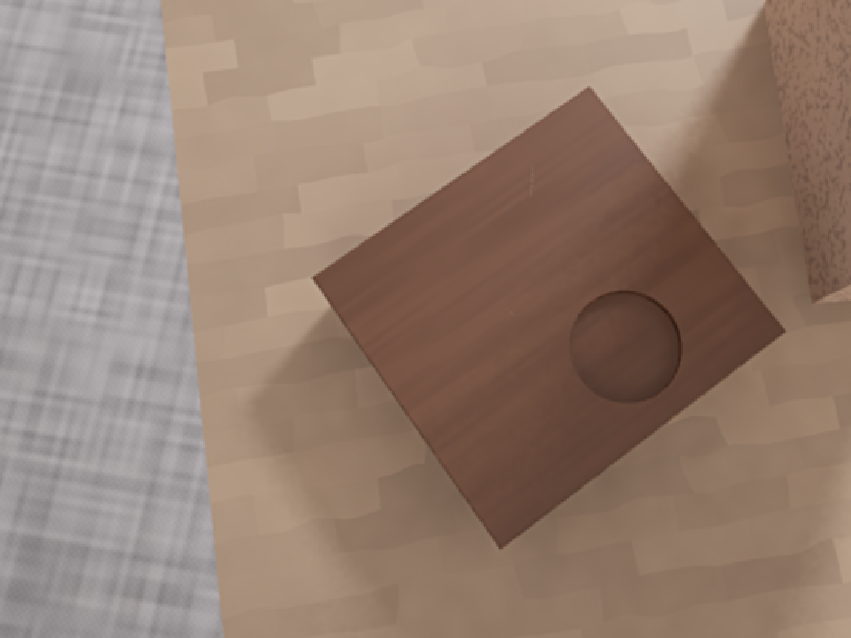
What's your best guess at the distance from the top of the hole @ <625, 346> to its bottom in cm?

0.5

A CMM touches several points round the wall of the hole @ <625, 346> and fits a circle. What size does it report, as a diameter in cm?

3.4

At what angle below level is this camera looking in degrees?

80

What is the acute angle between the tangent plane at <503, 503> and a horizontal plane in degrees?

0

